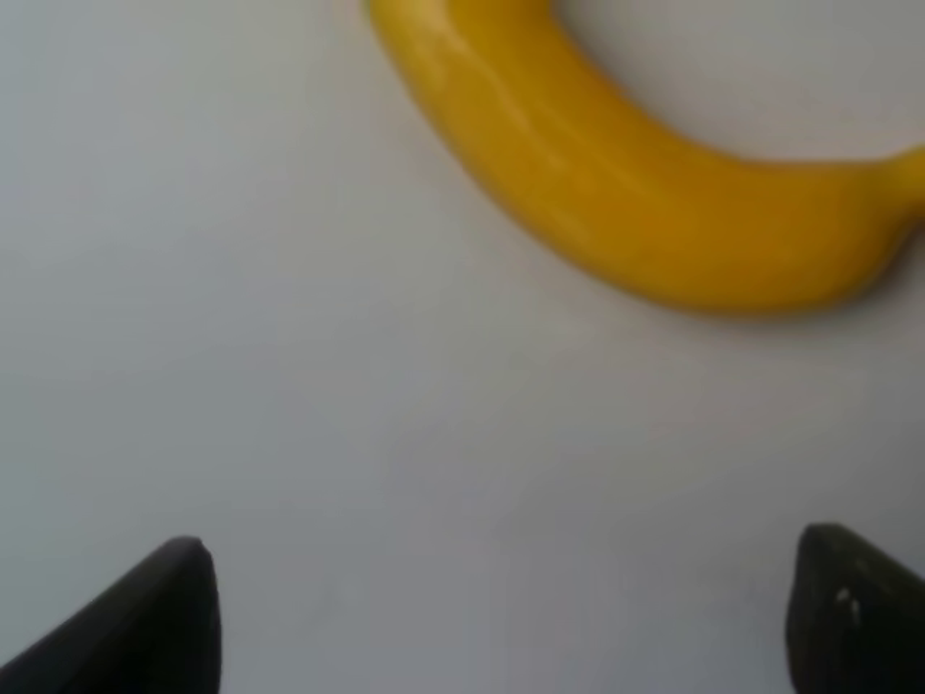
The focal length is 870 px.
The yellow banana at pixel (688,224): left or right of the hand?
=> right
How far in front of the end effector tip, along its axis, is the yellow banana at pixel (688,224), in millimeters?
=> 95
